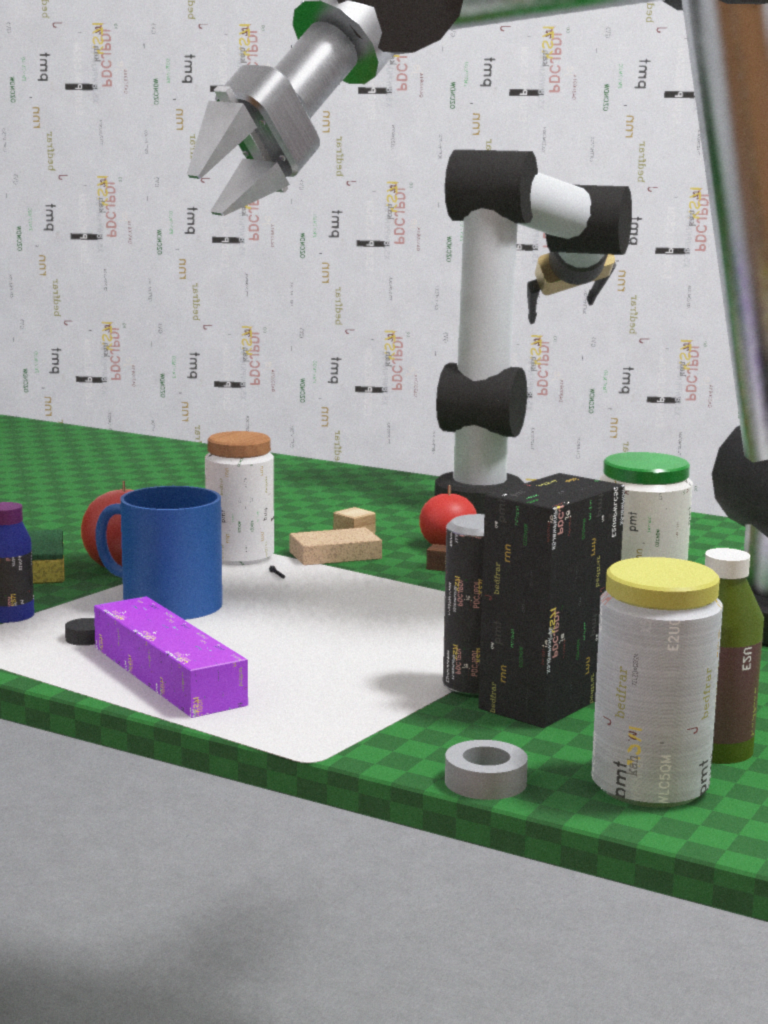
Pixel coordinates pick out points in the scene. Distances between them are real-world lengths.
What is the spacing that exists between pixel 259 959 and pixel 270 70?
180.5cm

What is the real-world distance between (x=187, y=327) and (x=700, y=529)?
2.41 metres

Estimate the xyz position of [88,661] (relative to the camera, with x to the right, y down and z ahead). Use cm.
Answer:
(-23.9, 12.1, 126.0)

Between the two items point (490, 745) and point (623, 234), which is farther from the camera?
point (623, 234)

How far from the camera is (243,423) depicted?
3941 mm

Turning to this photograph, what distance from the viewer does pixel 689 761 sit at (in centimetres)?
100.2

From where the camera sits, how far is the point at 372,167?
3743 mm

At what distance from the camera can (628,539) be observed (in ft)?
4.80

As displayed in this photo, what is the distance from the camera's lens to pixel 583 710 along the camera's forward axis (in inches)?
46.20

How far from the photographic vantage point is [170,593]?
1.36m

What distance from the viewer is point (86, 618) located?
52.11 inches

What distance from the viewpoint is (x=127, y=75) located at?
376.1 centimetres

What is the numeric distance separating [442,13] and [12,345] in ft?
9.61

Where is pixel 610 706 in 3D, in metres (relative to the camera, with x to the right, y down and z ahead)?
(0.147, 0.126, 1.006)

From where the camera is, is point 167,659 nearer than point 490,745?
No

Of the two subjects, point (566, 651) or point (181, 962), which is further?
point (181, 962)

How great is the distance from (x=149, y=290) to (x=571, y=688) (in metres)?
2.90
